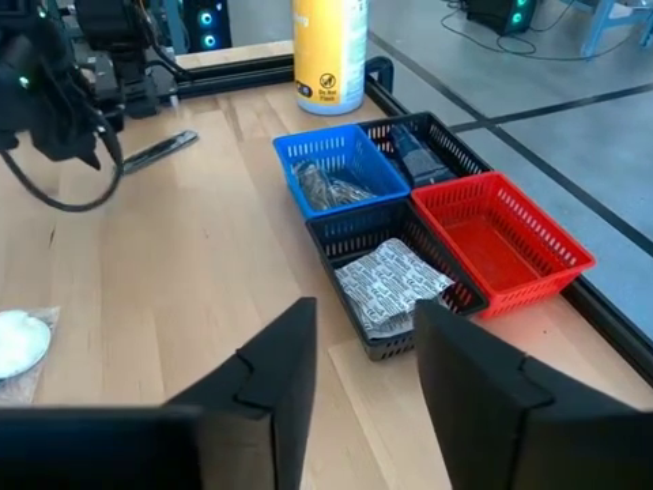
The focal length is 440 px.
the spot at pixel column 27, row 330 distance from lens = 38.8cm
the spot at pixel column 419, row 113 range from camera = 58.1cm
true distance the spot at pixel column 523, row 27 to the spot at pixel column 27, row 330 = 371.2cm
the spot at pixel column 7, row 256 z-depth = 47.3cm
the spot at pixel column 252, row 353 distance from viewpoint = 7.4cm
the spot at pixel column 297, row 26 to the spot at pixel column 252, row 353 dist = 63.6cm
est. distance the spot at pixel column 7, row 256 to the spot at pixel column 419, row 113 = 51.5cm
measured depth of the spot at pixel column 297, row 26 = 61.9cm
